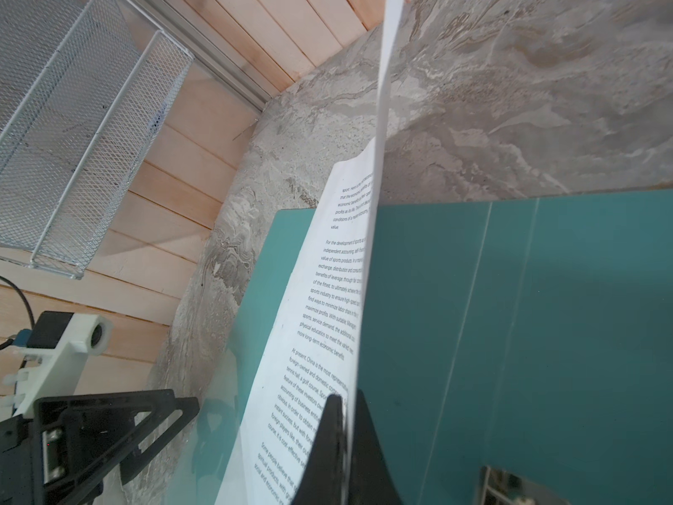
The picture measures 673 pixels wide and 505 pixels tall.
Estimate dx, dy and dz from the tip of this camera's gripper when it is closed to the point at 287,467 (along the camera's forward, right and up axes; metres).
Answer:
(0.073, -0.028, -0.070)

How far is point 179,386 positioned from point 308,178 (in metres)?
0.28

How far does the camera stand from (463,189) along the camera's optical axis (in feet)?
0.53

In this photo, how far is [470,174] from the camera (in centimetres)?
16.1

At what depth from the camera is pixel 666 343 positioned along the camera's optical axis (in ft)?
0.29

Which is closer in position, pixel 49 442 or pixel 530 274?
pixel 530 274

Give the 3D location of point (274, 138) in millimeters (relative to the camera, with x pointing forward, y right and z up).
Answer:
(425, -93, 162)

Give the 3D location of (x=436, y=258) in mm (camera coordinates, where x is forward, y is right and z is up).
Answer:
(155, 55, -3)

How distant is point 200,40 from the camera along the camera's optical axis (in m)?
0.49

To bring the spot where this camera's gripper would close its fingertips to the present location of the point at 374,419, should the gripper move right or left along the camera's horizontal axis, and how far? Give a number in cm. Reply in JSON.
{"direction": "right", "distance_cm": 2.0}

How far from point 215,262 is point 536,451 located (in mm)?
403

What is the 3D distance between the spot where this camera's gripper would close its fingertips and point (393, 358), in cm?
6.6

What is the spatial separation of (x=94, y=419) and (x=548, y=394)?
0.910 feet

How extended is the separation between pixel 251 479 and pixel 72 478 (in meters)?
0.11

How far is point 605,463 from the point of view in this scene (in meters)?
0.09

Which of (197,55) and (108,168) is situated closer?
(108,168)

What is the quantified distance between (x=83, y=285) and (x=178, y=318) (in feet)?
0.55

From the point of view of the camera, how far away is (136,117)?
376 millimetres

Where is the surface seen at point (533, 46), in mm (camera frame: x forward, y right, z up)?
(161, 114, 112)

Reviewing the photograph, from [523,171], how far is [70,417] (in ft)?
1.02

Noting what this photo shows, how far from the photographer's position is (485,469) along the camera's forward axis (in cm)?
10.9

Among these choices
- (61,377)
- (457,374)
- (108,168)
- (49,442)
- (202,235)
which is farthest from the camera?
(202,235)

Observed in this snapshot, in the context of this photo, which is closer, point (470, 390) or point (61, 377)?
point (470, 390)

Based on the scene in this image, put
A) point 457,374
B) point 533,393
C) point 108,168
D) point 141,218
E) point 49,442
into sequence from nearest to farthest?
point 533,393 < point 457,374 < point 49,442 < point 108,168 < point 141,218

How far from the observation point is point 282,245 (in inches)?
11.18

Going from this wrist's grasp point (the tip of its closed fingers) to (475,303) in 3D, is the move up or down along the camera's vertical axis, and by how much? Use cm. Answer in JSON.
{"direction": "up", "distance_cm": 2.7}

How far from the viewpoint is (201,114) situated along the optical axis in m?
0.53
